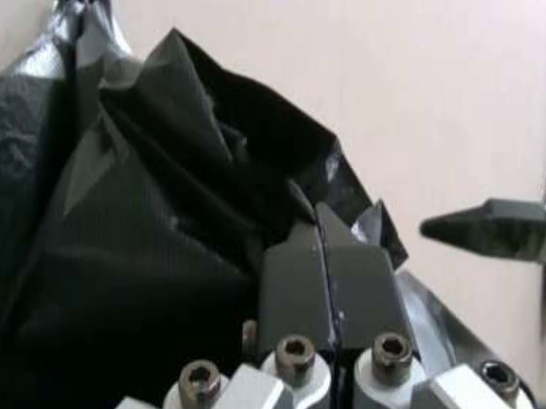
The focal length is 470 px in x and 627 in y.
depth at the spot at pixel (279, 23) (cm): 38.4
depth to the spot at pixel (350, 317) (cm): 12.2
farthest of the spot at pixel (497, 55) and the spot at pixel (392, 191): spot at pixel (497, 55)
